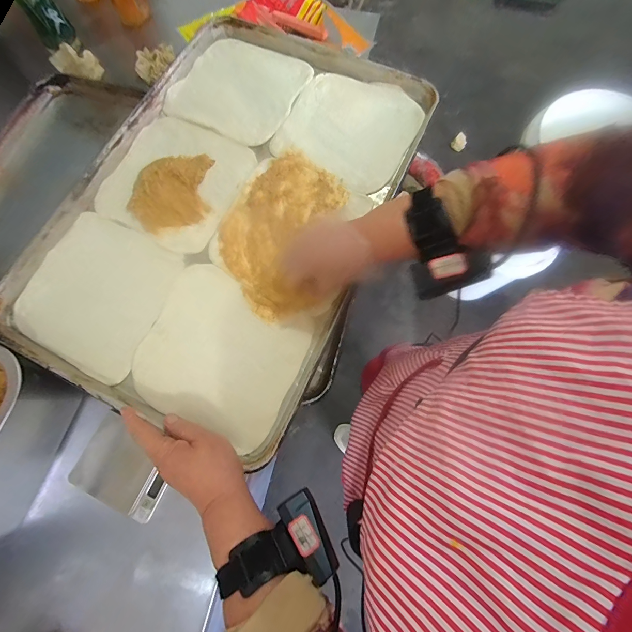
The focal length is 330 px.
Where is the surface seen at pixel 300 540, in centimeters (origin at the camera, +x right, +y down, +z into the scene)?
(-1.5, 19.9, 30.1)

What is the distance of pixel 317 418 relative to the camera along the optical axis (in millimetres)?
1238

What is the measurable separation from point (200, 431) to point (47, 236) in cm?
33.6

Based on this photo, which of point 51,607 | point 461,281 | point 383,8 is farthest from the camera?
point 383,8

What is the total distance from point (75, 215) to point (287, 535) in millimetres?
477

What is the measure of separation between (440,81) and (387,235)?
217.3 centimetres

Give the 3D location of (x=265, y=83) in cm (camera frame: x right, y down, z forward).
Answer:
(-8.2, -37.2, 51.2)

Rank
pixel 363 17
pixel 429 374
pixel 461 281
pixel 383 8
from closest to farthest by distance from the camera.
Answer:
pixel 461 281
pixel 429 374
pixel 363 17
pixel 383 8

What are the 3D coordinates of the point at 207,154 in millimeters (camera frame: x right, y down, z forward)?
(-163, -242, 479)

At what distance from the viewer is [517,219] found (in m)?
0.284

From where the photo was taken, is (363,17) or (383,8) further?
(383,8)

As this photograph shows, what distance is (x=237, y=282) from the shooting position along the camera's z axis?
429 mm

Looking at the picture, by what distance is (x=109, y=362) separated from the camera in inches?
15.79

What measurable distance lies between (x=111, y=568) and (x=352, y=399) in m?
0.959

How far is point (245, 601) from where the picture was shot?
0.884 feet

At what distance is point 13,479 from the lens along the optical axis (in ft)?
1.326

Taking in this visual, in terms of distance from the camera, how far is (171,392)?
1.273ft

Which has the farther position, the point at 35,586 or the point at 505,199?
the point at 35,586

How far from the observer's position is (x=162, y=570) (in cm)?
43.7

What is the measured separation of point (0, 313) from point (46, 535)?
306 mm

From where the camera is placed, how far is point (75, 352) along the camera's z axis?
404 millimetres

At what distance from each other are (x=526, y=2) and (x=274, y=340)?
253.7cm
